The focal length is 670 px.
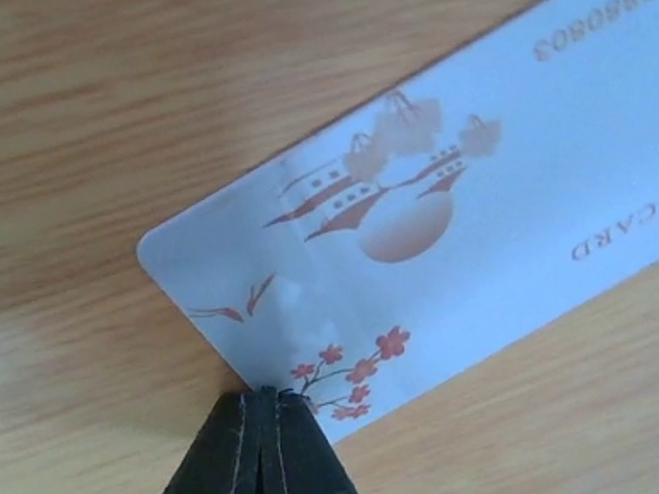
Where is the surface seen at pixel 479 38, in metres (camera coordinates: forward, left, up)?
(0.072, -0.016, 0.023)

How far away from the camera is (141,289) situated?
0.076m

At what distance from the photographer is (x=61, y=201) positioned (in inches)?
2.57

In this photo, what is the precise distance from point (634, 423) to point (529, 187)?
0.265 ft

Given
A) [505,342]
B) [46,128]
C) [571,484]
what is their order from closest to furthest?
[46,128] < [505,342] < [571,484]

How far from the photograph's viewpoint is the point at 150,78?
2.39 inches

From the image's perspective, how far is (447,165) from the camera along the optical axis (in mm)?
82

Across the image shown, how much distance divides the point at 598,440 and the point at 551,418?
0.020 meters

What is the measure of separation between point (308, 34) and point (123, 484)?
0.232 feet

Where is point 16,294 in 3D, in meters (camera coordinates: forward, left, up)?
(0.070, 0.034, -0.005)

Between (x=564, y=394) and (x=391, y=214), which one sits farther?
(x=564, y=394)

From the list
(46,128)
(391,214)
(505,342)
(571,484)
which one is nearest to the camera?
(46,128)

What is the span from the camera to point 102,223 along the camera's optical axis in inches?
2.71

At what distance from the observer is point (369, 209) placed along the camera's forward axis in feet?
0.266

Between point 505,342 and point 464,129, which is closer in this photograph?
point 464,129

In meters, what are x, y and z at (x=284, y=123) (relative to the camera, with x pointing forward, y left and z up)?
(0.070, 0.005, 0.013)

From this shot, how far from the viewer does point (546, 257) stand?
10.0cm

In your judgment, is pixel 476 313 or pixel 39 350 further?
pixel 476 313

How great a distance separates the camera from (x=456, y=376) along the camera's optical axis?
112 millimetres

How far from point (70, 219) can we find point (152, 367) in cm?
2.6

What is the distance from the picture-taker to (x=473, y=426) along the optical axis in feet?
0.407
